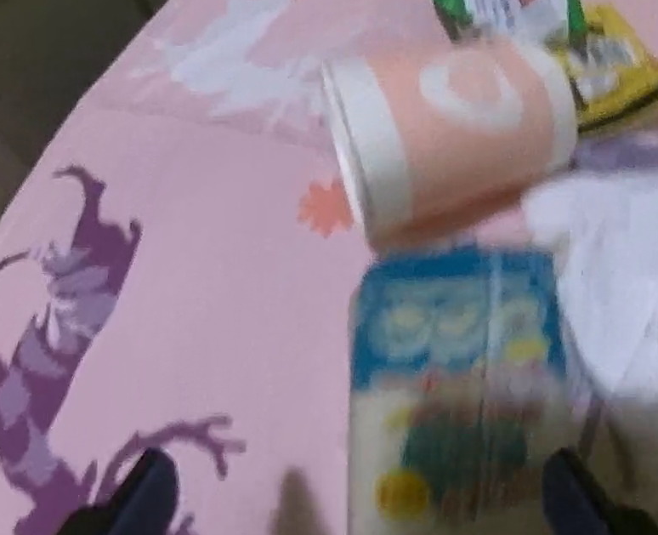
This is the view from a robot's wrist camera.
Input: Tell me which of pixel column 447, row 40 and pixel column 105, row 116 sits nearer to the lens.
a: pixel column 447, row 40
b: pixel column 105, row 116
Output: a
Input: Tell me which of pixel column 20, row 170 and pixel column 474, row 430 sits nearer to the lens.
a: pixel column 20, row 170
b: pixel column 474, row 430
Output: b
Input: Tell me which of pixel column 224, row 138 and pixel column 280, row 402 sits nearer to the lens.
a: pixel column 224, row 138
b: pixel column 280, row 402
Output: b
Input: how far away is pixel column 236, row 378 from the camera in this shot
a: 30.7 cm
b: 12.1 cm
c: 19.3 cm
d: 48.8 cm
Output: c
Input: From pixel column 280, row 402, how far is pixel column 474, row 430?
a: 7.9 cm
b: 4.4 cm
Output: a
